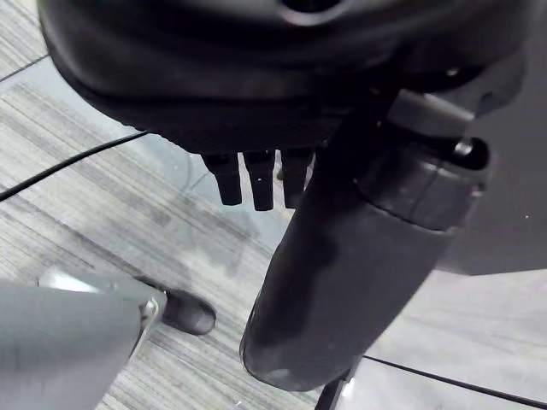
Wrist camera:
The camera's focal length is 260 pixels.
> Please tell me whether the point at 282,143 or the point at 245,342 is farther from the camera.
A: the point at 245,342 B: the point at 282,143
A
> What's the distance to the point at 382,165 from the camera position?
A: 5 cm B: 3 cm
A
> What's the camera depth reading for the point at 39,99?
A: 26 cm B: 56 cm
B
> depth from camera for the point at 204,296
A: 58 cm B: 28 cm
A
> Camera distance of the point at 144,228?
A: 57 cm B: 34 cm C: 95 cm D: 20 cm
A
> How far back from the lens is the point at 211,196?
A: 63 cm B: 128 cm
A
